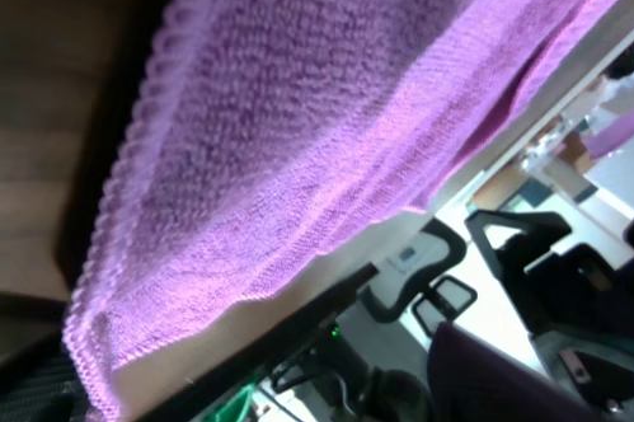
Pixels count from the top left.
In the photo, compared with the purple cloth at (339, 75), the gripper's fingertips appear lower.
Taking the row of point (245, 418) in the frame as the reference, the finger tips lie above it.
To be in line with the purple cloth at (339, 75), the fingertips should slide 2 centimeters to the right.
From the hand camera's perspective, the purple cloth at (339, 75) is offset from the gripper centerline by 6 centimeters up.
